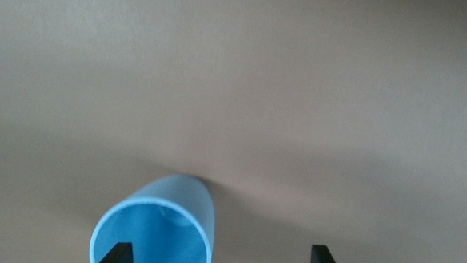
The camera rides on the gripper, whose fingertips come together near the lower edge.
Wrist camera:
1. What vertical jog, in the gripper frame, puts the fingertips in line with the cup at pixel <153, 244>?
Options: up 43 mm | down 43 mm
down 43 mm
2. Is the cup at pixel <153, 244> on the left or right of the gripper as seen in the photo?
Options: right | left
left
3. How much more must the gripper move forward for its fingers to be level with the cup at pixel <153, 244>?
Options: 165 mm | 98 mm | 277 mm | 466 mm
98 mm
